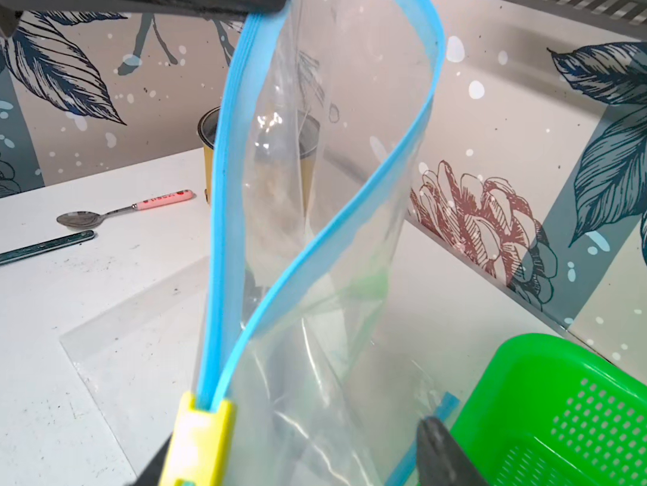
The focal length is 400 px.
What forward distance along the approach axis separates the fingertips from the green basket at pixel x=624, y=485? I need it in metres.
0.152 metres
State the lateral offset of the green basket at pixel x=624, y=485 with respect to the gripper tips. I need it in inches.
Right 10.8 inches
